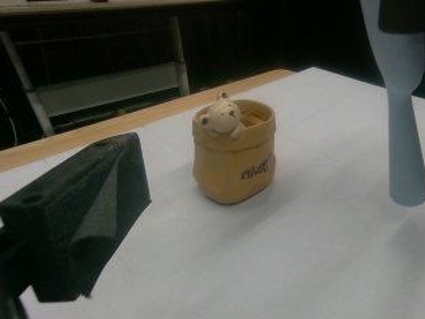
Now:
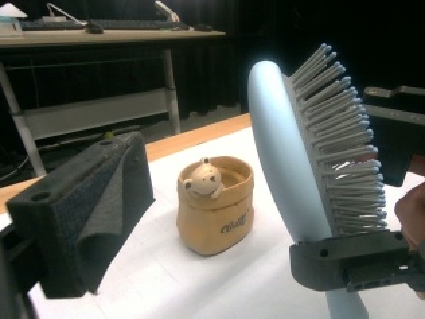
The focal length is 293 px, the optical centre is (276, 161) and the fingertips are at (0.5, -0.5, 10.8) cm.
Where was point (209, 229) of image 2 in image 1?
[228, 174]
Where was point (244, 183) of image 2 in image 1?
[266, 123]
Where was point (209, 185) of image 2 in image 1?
[228, 120]
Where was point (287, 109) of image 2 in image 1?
out of view
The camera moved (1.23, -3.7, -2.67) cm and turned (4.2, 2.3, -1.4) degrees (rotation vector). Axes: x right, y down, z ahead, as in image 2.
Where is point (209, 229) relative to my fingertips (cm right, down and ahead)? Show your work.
Same point in image 1: (228, 174)
Lens distortion: small
Corrected for the turn = (228, 174) rotated by (-4.2, -2.3, 1.4) degrees = (215, 194)
Disparity in y = 194 - 229 = -35 px
Pixels from centre = 194 - 161 = 33 px
Depth = (focal length * move down - pixels from centre * move ahead) / disparity = (293 * (-3.7) - 33 * (-2.67)) / (-35) = (-1084.1 - (-88.11)) / (-35) = -995.99 / (-35) = 28.5 cm
Right of the camera = (x - centre x) * depth / focal length = (209 - 276) * 28.5 / 293 = -6.5 cm
Down from the camera = (y - centre y) * depth / focal length = (229 - 161) * 28.5 / 293 = 6.6 cm
Offset = (right, down, depth) - fingertips = (-6.5, 6.6, 28.5) - (0.5, -0.5, 10.8) = (-7.0, 7.1, 17.7) cm
Between the fingers? no
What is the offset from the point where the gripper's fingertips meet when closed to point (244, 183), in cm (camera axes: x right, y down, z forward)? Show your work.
Same point in image 1: (266, 123)
Lens distortion: small
Corrected for the turn = (266, 123) rotated by (-4.2, -2.3, 1.4) degrees = (255, 144)
Disparity in y = 144 - 183 = -39 px
Pixels from centre = 144 - 161 = -17 px
Depth = (focal length * move down - pixels from centre * move ahead) / disparity = (293 * (-3.7) - (-17) * (-2.67)) / (-39) = (-1084.1 - 45.39) / (-39) = -1129.49 / (-39) = 29.0 cm
Right of the camera = (x - centre x) * depth / focal length = (244 - 276) * 29.0 / 293 = -3.2 cm
Down from the camera = (y - centre y) * depth / focal length = (183 - 161) * 29.0 / 293 = 2.2 cm
Offset = (right, down, depth) - fingertips = (-3.2, 2.2, 29.0) - (0.5, -0.5, 10.8) = (-3.7, 2.7, 18.2) cm
Between the fingers? no
